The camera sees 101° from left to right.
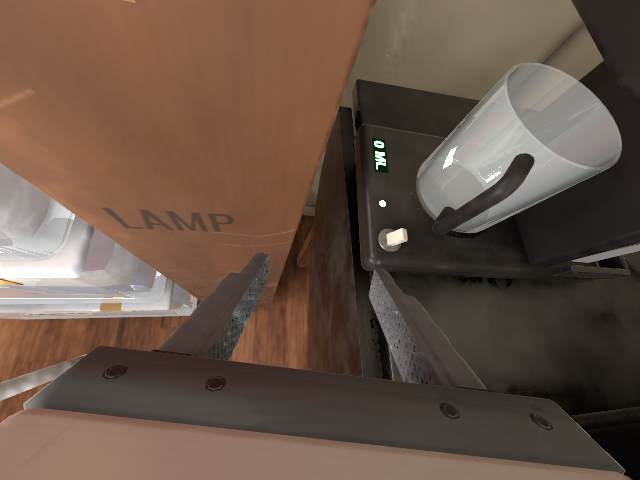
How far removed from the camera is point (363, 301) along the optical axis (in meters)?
0.327

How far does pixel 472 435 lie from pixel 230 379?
0.192 ft

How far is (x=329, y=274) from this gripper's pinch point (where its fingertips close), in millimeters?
237

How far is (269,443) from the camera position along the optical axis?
52 millimetres

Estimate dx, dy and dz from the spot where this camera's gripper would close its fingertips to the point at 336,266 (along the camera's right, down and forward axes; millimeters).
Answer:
(25, 13, 200)

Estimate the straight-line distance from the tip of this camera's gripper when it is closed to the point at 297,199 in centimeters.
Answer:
11.9

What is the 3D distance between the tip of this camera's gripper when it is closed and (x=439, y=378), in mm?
122

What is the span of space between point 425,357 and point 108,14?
0.210 metres

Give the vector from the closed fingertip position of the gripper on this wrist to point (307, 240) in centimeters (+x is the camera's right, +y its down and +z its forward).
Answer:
(-4.8, -2.6, 80.2)

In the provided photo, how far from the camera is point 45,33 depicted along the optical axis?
0.430 feet

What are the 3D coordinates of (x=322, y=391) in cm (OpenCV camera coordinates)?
(0.1, 3.8, 6.7)

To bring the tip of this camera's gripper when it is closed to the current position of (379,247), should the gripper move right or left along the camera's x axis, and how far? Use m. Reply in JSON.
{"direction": "right", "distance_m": 0.065}

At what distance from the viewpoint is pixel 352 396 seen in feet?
0.219

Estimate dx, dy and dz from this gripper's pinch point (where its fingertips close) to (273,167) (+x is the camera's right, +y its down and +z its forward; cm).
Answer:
(-4.2, -9.3, 3.4)

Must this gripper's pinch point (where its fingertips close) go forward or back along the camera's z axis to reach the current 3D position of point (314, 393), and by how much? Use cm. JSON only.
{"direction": "back", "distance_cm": 14.1}

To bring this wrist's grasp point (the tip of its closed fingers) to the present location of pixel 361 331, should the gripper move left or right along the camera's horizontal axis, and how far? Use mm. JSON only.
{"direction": "right", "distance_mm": 49}

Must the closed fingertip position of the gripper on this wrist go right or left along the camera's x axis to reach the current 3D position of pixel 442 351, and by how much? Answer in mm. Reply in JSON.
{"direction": "right", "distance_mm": 51}

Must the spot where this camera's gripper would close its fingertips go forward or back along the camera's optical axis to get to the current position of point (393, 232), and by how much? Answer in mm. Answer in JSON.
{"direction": "forward", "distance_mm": 82}

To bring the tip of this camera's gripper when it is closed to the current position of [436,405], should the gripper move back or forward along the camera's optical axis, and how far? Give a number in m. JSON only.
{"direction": "back", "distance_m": 0.139}

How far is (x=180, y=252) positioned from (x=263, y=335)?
794 mm
